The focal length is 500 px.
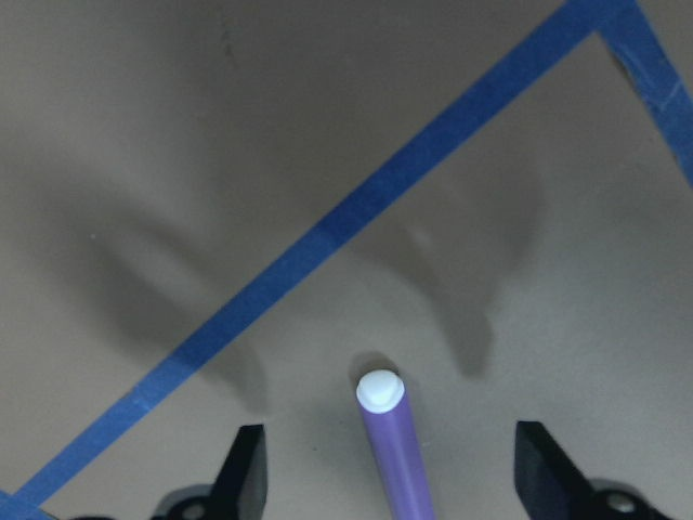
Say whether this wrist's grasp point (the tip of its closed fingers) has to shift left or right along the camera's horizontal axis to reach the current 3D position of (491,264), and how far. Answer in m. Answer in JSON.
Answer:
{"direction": "right", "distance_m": 0.029}

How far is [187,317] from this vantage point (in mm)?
148

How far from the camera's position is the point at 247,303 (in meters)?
0.148

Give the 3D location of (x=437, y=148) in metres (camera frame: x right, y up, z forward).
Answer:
(0.023, 0.029, 0.130)

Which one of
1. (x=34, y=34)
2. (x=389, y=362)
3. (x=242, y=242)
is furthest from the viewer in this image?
(x=389, y=362)

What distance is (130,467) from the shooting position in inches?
6.89

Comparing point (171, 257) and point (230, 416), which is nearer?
point (171, 257)

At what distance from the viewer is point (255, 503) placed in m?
0.133

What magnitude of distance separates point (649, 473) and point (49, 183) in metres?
0.230

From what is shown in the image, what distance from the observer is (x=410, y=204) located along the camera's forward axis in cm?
13.6

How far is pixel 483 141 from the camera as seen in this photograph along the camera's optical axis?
0.425 ft

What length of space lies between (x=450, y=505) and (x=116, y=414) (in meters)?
0.129

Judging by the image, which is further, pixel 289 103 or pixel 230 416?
pixel 230 416

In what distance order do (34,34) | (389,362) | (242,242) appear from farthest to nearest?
1. (389,362)
2. (242,242)
3. (34,34)

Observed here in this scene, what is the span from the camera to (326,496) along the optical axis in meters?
0.189

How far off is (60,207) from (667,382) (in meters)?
0.199

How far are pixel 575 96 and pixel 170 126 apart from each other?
0.101 m

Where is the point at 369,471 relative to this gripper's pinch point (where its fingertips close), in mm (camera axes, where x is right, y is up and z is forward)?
(-5, -19, 24)

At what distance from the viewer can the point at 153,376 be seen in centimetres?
15.7

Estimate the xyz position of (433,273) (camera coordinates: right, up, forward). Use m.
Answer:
(0.025, -0.003, 0.147)

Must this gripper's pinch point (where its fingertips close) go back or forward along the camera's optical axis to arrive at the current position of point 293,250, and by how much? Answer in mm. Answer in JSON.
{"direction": "back", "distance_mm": 20}

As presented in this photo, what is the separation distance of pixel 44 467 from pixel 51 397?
33mm

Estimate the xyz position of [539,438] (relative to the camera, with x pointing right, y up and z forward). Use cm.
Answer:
(5.2, -4.8, 13.7)

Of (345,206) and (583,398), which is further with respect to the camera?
(583,398)

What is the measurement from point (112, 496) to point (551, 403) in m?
0.160

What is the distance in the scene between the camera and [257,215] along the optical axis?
13.5cm

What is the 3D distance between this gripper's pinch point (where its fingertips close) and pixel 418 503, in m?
0.032
